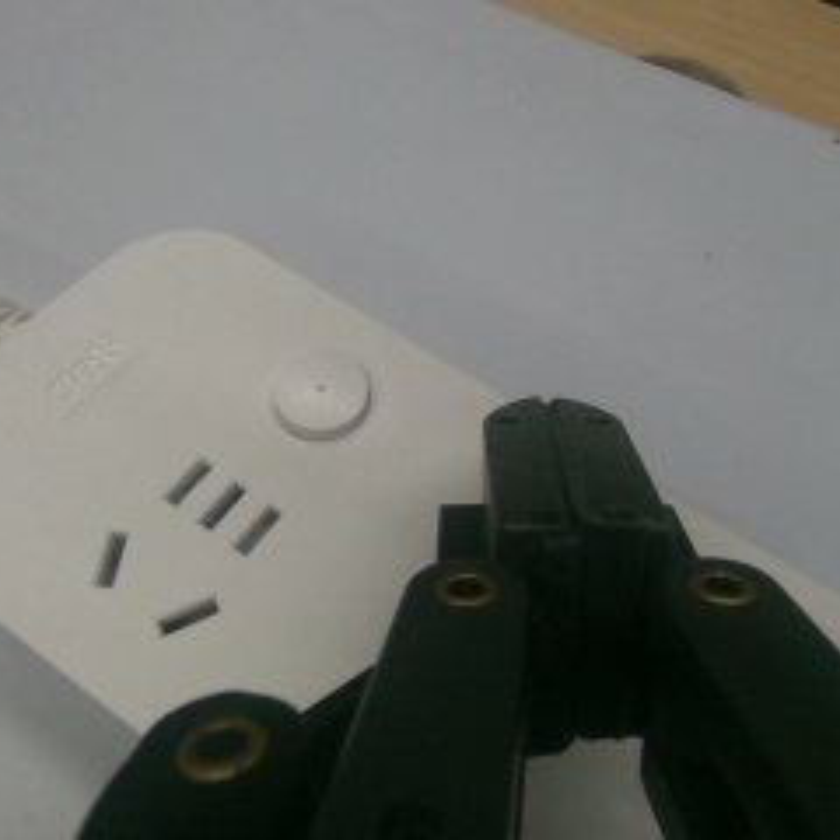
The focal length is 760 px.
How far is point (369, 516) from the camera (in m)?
0.107
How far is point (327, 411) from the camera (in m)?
0.113
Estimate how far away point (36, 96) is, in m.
0.188
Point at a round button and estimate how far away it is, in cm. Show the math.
Position in the image: (320, 397)
Opposite edges: (274, 395), (369, 395)
Size in pixels = 369 - 274 = 95 px
True size ~ 1.4 cm
Distance = focal length * true size / size in pixels = 760 * 1.4 / 95 = 11.2 cm
